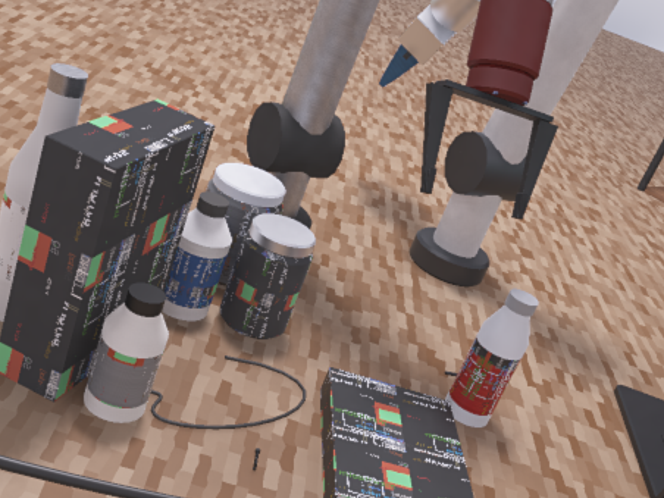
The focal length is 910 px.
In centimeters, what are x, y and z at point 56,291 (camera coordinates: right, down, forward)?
(-21.2, 3.3, 69.7)

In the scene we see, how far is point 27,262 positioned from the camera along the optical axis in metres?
0.697

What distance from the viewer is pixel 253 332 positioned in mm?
918

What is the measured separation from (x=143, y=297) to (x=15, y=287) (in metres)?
0.100

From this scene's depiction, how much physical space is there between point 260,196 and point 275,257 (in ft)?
0.331

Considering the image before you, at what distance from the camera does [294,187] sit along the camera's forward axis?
111.5 centimetres

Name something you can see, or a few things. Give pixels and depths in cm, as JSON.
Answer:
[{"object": "box", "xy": [97, 237], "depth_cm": 67.0}, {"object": "bottle", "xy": [492, 360], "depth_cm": 89.3}]

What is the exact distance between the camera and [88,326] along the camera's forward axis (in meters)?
0.731

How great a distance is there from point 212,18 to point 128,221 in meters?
1.495

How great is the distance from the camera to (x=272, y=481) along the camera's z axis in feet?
2.431

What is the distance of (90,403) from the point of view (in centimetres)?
73.7

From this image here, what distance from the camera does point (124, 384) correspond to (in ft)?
2.367

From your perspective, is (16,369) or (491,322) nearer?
(16,369)

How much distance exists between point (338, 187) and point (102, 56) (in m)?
0.499

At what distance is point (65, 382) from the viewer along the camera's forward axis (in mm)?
736

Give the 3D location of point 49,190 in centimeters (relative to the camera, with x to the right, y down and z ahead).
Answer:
(-20.9, -4.3, 67.1)
